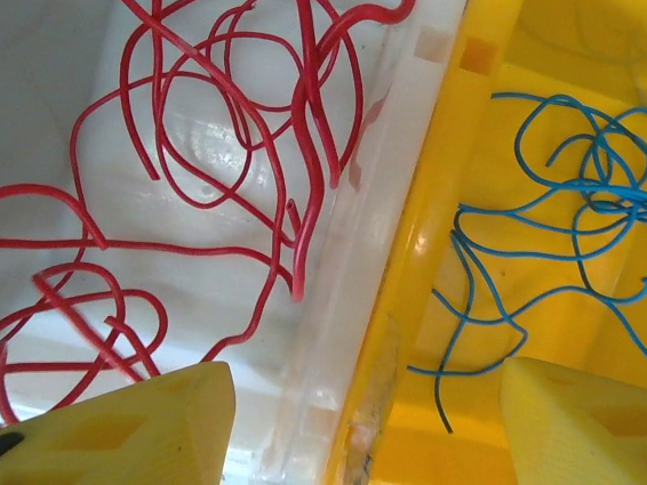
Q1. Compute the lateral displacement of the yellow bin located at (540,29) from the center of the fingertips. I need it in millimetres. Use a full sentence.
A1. Measured left/right from the fingertips, the yellow bin located at (540,29) sits 50 millimetres right.

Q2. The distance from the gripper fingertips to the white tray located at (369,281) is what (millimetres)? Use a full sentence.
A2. The gap between the jaw tips and the white tray located at (369,281) is about 21 millimetres.

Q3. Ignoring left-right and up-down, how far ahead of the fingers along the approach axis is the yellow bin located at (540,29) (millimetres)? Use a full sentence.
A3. The approach-axis offset between the TCP and the yellow bin located at (540,29) is 65 millimetres.

